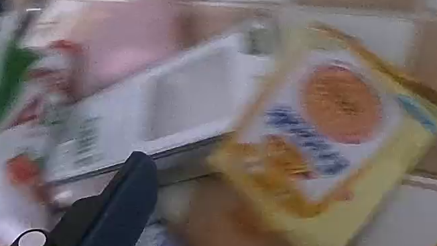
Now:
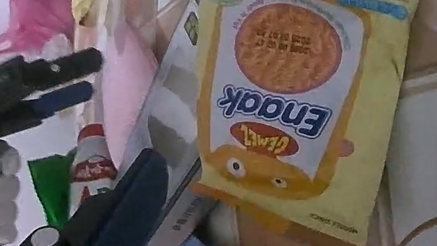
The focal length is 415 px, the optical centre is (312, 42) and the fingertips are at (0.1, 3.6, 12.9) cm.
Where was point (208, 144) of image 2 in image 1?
[237, 136]
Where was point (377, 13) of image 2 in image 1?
[415, 119]
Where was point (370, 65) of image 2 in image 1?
[393, 151]
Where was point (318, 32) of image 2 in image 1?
[368, 108]
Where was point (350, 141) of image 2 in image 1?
[351, 193]
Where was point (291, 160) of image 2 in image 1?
[298, 182]
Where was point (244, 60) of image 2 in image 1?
[306, 95]
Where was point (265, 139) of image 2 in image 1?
[290, 158]
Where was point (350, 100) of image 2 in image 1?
[367, 166]
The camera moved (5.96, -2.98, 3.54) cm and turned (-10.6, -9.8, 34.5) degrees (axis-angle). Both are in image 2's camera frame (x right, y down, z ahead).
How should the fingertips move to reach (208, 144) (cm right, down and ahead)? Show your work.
Same point in image 1: (237, 136)
Lens distortion: small
Corrected for the turn = (237, 136) rotated by (10.6, 9.8, -34.5) degrees = (348, 66)
Parallax in x = 348 - 208 = 140 px
Pixels from centre = 348 - 312 = 36 px
Depth = (focal length · move right - pixels from centre · move ahead) / parallax = (415 · 5.96 - 36 · 3.54) / 140 = (2473.4 - 127.44) / 140 = 2345.96 / 140 = 16.8 cm
Right of the camera ≈ -4.4 cm
Down from the camera ≈ 4.3 cm
From the fingertips = (right, down, depth) - fingertips = (-4.4, 4.3, 16.8) - (0.1, 3.6, 12.9) = (-4.5, 0.7, 3.9) cm
Between the fingers? no
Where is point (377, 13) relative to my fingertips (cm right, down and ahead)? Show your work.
Same point in image 1: (415, 119)
Lens distortion: small
Corrected for the turn = (415, 119) rotated by (10.6, 9.8, -34.5) degrees = (495, -49)
Parallax in x = 495 - 377 = 118 px
Pixels from centre = 495 - 312 = 183 px
Depth = (focal length · move right - pixels from centre · move ahead) / parallax = (415 · 5.96 - 183 · 3.54) / 118 = (2473.4 - 647.82) / 118 = 1825.58 / 118 = 15.5 cm
Right of the camera = (x - centre x) · depth / focal length = (377 - 312) · 15.5 / 415 = 2.4 cm
Down from the camera = (y - centre y) · depth / focal length = (13 - 42) · 15.5 / 415 = -1.1 cm
From the fingertips = (right, down, depth) - fingertips = (2.4, -1.1, 15.5) - (0.1, 3.6, 12.9) = (2.3, -4.7, 2.6) cm
Between the fingers? no
